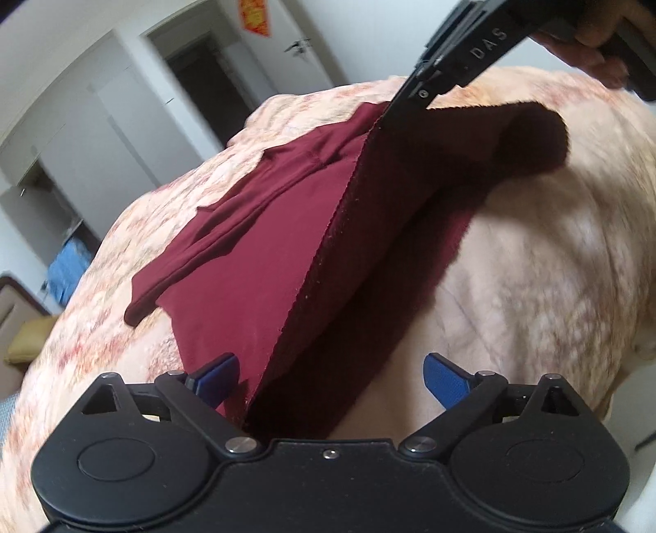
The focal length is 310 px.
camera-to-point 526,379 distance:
15 centimetres.
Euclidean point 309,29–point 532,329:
292 centimetres.
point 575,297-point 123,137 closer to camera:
Point 575,297.
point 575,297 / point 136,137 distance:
312 centimetres.
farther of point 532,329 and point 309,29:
Point 309,29.
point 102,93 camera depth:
179 centimetres.
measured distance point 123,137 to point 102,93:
54 centimetres.
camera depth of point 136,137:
216 centimetres.
